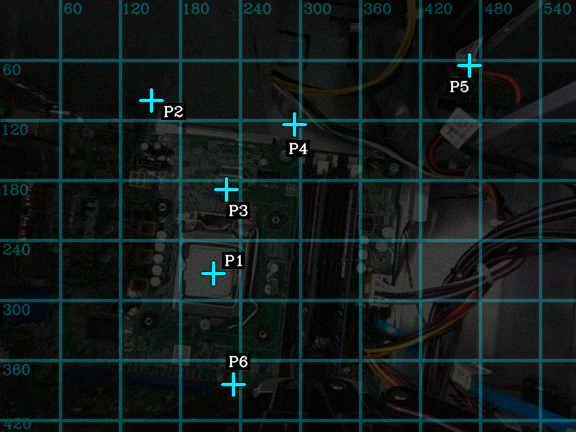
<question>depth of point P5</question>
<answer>18.3 cm.</answer>
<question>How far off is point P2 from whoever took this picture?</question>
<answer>20.2 cm.</answer>
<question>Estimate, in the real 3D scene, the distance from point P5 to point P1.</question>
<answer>18.7 cm.</answer>
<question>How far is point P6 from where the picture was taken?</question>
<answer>23.1 cm.</answer>
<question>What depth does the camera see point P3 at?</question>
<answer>23.7 cm.</answer>
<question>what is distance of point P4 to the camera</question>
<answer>24.9 cm.</answer>
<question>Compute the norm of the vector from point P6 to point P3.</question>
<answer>12.7 cm.</answer>
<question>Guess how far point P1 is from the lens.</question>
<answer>22.9 cm.</answer>
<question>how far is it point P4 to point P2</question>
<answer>9.5 cm.</answer>
